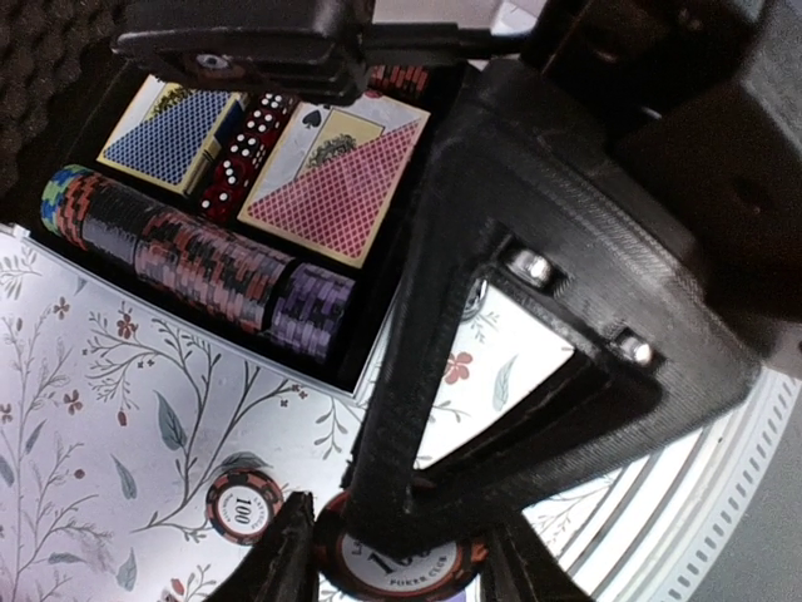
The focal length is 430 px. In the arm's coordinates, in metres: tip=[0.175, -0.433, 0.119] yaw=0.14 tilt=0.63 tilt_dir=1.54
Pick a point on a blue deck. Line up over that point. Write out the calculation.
Blue deck: pixel (177, 132)
Going straight down, the gripper lands at: (398, 511)
Error right in the picture: about -0.106 m
Error up in the picture: about 0.153 m
Picture right, in the arm's axes = (cos(yaw), sin(yaw)) = (cos(0.14), sin(0.14)) = (0.990, 0.140)
Picture up, in the arm's axes = (-sin(yaw), cos(yaw)) = (-0.140, 0.990)
Move = error right * picture right + error up * picture up = -0.106 * (0.990, 0.140) + 0.153 * (-0.140, 0.990) = (-0.126, 0.137) m
Goal = tip + move = (0.175, -0.433) + (-0.126, 0.137) = (0.049, -0.296) m
Length of the move = sqrt((-0.126)^2 + 0.137^2) = 0.186 m
Lined up already (within 0.02 m)? 0.186 >= 0.02, so no
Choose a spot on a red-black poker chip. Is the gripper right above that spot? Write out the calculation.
Red-black poker chip: pixel (420, 576)
Going straight down, the gripper lands at: (398, 511)
Error right in the picture: about 0.003 m
Error up in the picture: about -0.012 m
Picture right, in the arm's axes = (cos(yaw), sin(yaw)) = (cos(0.14), sin(0.14)) = (0.990, 0.140)
Picture up, in the arm's axes = (-sin(yaw), cos(yaw)) = (-0.140, 0.990)
Move = error right * picture right + error up * picture up = 0.003 * (0.990, 0.140) + (-0.012) * (-0.140, 0.990) = (0.005, -0.011) m
Goal = tip + move = (0.175, -0.433) + (0.005, -0.011) = (0.180, -0.444) m
Length of the move = sqrt(0.005^2 + (-0.011)^2) = 0.012 m
Lined up (within 0.02 m)? 0.012 < 0.02, so yes
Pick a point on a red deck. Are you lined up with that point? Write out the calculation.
Red deck: pixel (340, 176)
Going straight down, the gripper lands at: (398, 511)
Error right in the picture: about -0.017 m
Error up in the picture: about 0.125 m
Picture right, in the arm's axes = (cos(yaw), sin(yaw)) = (cos(0.14), sin(0.14)) = (0.990, 0.140)
Picture up, in the arm's axes = (-sin(yaw), cos(yaw)) = (-0.140, 0.990)
Move = error right * picture right + error up * picture up = -0.017 * (0.990, 0.140) + 0.125 * (-0.140, 0.990) = (-0.034, 0.121) m
Goal = tip + move = (0.175, -0.433) + (-0.034, 0.121) = (0.141, -0.312) m
Length of the move = sqrt((-0.034)^2 + 0.121^2) = 0.126 m
Lined up (within 0.02 m)? 0.126 >= 0.02, so no
